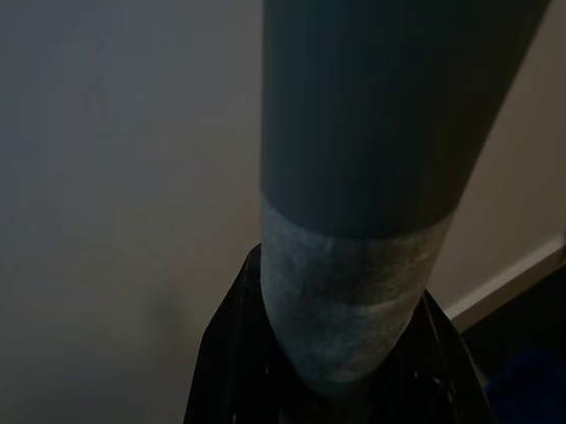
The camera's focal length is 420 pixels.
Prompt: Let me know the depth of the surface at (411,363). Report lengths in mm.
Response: About 63 mm.

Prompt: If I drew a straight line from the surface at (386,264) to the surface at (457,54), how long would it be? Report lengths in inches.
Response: roughly 1.0 in

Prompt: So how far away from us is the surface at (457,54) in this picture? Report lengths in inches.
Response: 1.5 in, roughly.

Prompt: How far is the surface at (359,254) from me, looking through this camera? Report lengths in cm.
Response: 5.2 cm.

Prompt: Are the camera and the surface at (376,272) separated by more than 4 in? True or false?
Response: False.

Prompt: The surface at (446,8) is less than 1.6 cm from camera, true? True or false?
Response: False.

